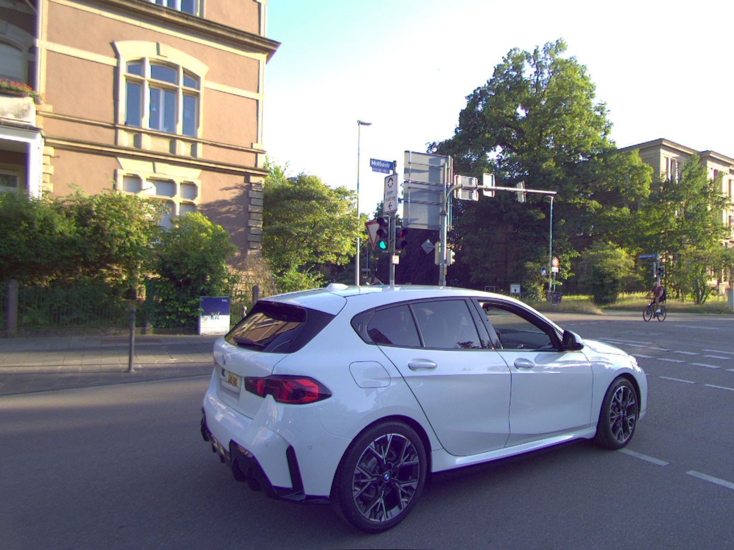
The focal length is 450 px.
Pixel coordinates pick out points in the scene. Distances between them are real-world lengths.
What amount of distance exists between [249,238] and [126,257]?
15.9 feet

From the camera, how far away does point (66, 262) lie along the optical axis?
15419 millimetres

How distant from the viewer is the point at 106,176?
13.5 metres

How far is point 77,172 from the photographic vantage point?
15.5m

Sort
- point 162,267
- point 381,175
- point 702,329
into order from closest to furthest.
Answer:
point 381,175
point 162,267
point 702,329

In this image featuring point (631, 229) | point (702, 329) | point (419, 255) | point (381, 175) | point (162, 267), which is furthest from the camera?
point (419, 255)

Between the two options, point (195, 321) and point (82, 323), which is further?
point (195, 321)

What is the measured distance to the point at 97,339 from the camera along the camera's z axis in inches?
426

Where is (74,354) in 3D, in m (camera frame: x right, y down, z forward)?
(-5.63, 1.47, 8.92)

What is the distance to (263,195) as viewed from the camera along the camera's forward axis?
68.5ft

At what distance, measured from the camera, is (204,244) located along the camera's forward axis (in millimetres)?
12331

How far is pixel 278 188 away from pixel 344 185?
2764 mm

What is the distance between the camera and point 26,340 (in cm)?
1030

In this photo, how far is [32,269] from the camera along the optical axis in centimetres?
1245

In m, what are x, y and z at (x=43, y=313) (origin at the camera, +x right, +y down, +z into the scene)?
(-8.17, 0.95, 11.76)

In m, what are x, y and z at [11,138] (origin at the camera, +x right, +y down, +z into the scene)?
(-11.10, -4.10, 14.60)

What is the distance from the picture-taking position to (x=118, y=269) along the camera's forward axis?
15.9m

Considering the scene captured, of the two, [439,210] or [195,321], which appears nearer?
[195,321]

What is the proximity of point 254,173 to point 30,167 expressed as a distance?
7.18 metres

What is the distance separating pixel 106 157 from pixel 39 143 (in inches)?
72.3

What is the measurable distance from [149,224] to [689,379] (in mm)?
14399

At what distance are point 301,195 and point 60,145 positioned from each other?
8336 mm

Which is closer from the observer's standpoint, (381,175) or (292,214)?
(381,175)
